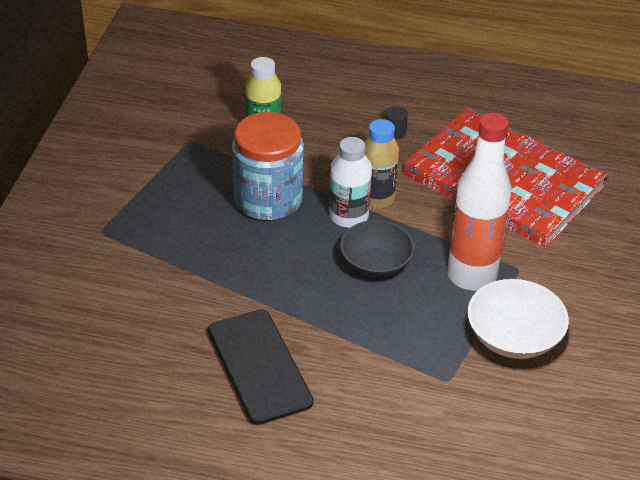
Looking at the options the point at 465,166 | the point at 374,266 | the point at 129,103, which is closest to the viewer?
the point at 374,266

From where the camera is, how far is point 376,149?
1613mm

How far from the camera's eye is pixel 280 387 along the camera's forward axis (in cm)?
145.1

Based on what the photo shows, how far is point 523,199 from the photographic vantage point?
65.31 inches

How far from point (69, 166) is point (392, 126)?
424 millimetres

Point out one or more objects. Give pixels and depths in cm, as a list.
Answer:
- phone [260,367]: 147.1 cm
- bottle [350,184]: 159.6 cm

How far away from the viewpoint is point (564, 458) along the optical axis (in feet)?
4.598

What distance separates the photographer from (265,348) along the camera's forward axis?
4.891 feet

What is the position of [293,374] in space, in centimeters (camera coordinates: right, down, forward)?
(-2.9, 14.7, 146.5)

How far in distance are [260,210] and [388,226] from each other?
0.158 meters

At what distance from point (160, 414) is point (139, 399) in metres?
0.032

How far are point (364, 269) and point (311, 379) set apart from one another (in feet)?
0.512

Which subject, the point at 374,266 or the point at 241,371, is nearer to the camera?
the point at 241,371

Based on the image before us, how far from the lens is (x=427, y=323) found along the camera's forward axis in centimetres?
153.4

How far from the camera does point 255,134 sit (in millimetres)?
1597

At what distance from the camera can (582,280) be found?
1.589 m

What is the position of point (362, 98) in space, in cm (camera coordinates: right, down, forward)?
(5.8, -19.4, 182.9)

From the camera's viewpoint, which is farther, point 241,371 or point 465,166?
point 465,166
